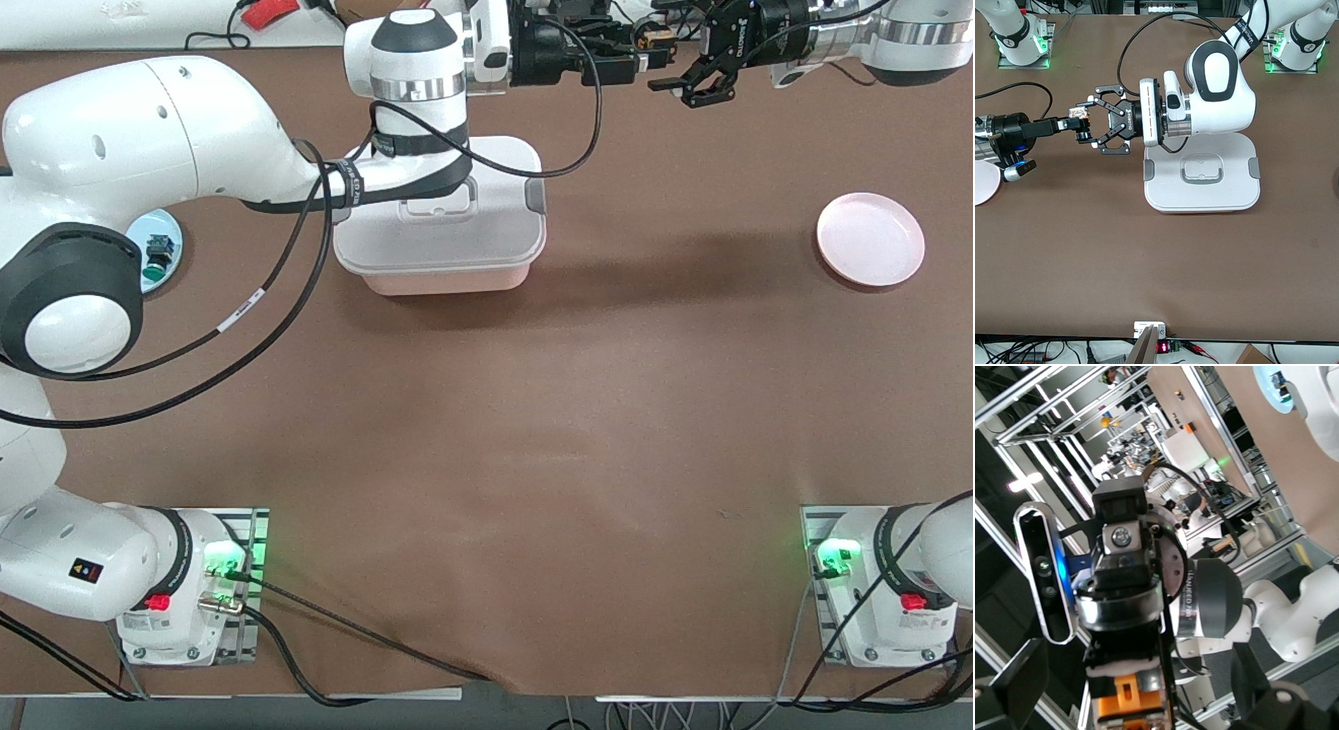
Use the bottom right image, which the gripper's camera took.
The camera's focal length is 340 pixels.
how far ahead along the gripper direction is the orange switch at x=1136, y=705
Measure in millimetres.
roughly 76 millimetres
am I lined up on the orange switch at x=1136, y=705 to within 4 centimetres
no
